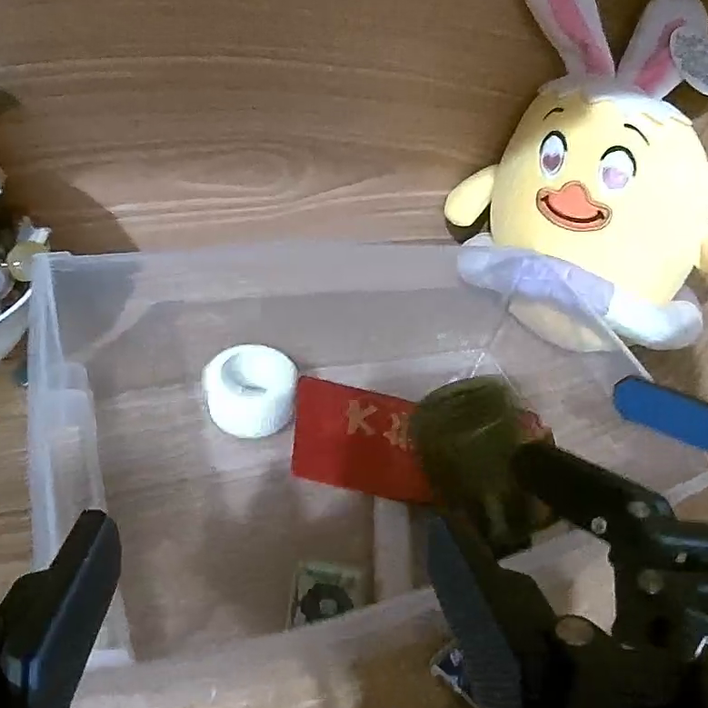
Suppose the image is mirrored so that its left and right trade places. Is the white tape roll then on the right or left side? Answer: right
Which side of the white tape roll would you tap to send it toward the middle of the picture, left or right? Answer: left
